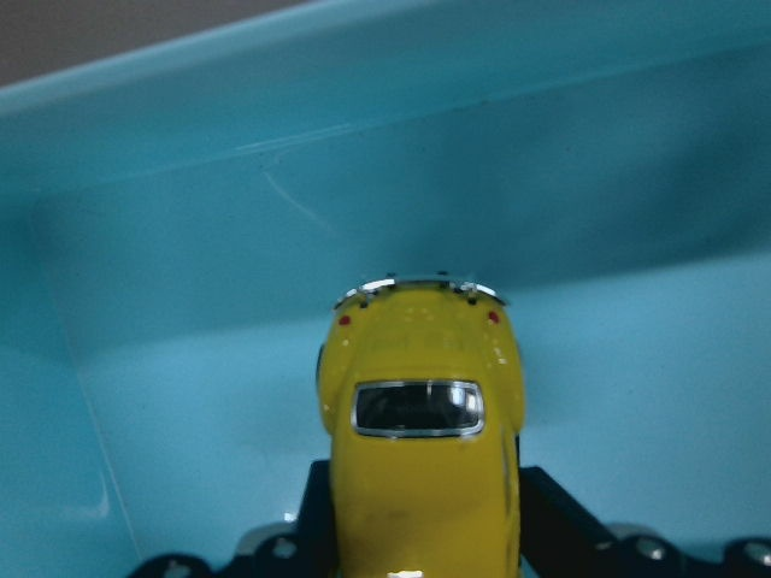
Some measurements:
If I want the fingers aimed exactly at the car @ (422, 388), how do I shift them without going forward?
About 0.2 inches left and 1.6 inches up.
